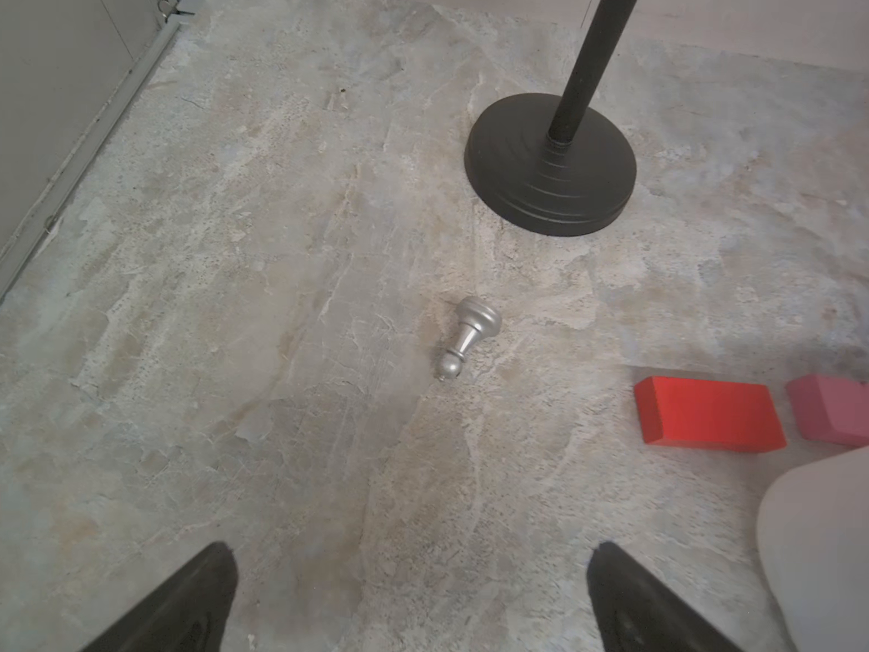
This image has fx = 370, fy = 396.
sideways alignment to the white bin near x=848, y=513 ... 155mm right.
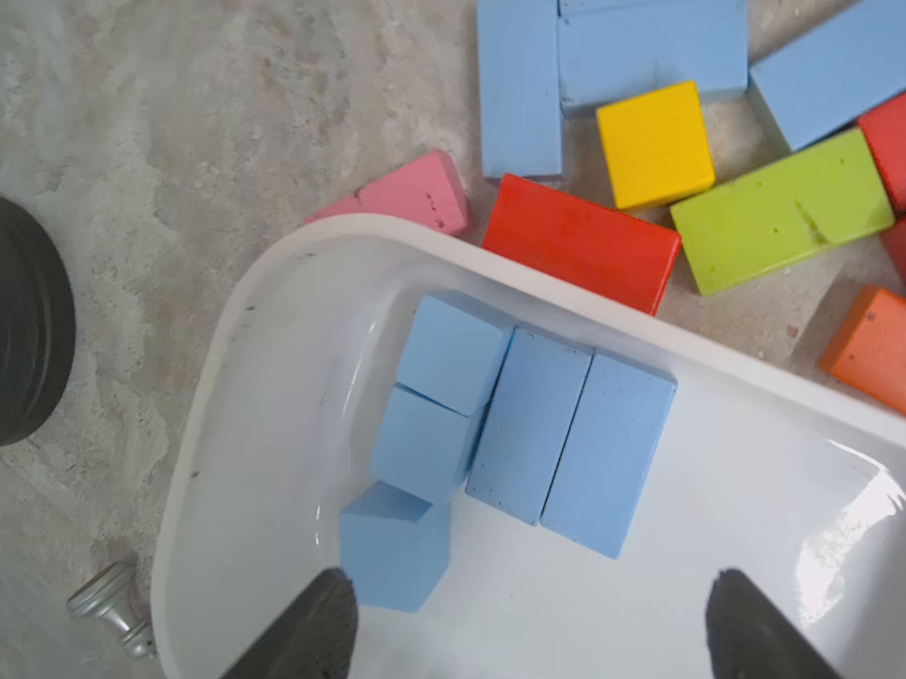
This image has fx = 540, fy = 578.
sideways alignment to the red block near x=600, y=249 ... 21mm right.
